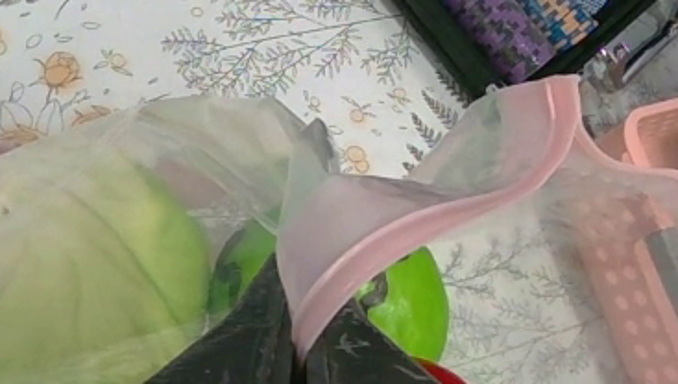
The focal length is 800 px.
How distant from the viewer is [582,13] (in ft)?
1.613

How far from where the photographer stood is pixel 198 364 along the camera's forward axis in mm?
91

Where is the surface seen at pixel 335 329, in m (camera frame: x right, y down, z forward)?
(-0.001, 0.018, 0.105)

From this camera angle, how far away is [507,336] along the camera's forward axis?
0.456m

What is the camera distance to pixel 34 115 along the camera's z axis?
1.253 ft

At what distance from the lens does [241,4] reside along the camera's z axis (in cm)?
45.0

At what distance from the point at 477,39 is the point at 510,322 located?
6.52 inches

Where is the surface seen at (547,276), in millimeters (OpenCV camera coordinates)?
(124, 50, 479)

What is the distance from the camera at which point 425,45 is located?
1.623ft

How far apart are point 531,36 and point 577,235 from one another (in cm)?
12.7

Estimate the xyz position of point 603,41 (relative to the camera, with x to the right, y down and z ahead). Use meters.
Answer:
(0.166, -0.095, 0.502)

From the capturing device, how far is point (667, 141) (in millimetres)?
544

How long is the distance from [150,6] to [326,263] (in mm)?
345

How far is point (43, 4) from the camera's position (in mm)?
402

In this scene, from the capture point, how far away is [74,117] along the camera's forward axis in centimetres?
38.8
